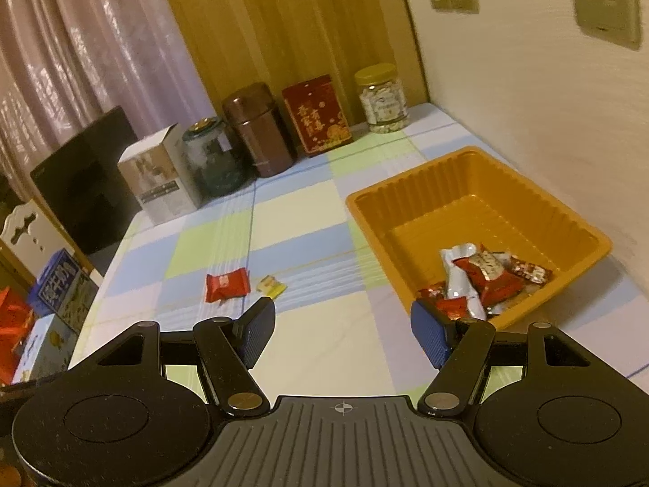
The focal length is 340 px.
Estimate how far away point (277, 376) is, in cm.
34.5
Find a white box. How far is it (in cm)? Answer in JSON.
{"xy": [153, 164], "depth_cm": 64.0}
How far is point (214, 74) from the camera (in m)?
0.68
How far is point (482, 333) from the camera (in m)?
0.09
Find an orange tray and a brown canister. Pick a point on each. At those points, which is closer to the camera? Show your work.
Orange tray: at (462, 197), depth ≈ 47.7 cm
Brown canister: at (250, 110), depth ≈ 65.3 cm
Depths: 47.7 < 65.3
Closer: orange tray
